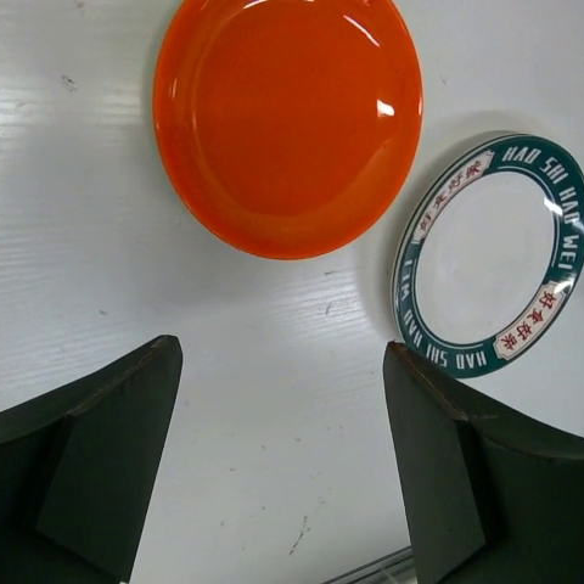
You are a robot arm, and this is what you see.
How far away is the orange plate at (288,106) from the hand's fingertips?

approx 0.160 m

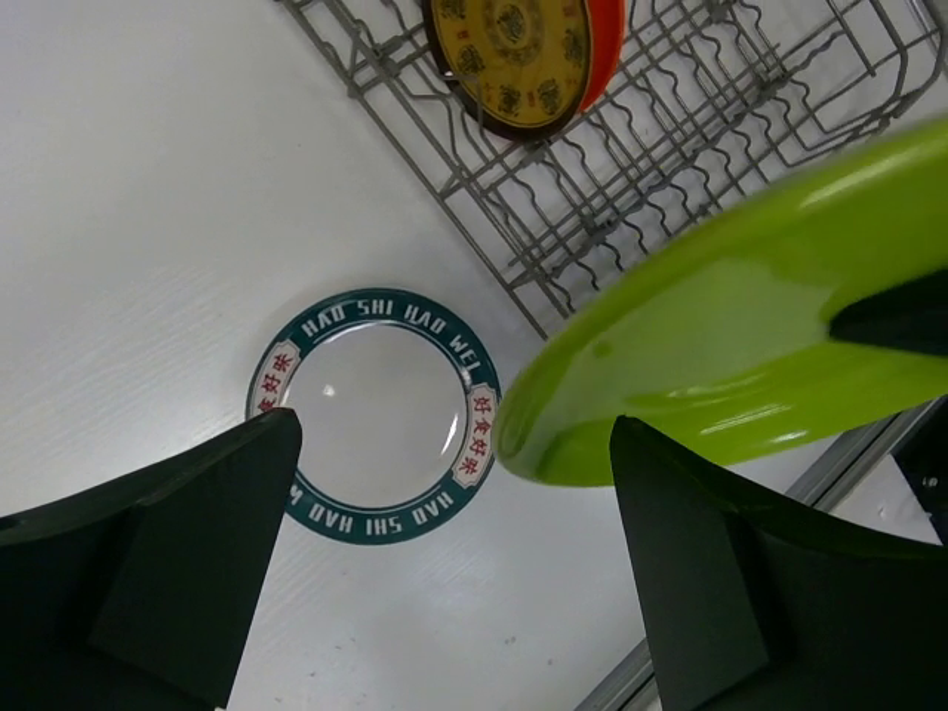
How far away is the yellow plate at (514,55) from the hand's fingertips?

approx 0.348 m

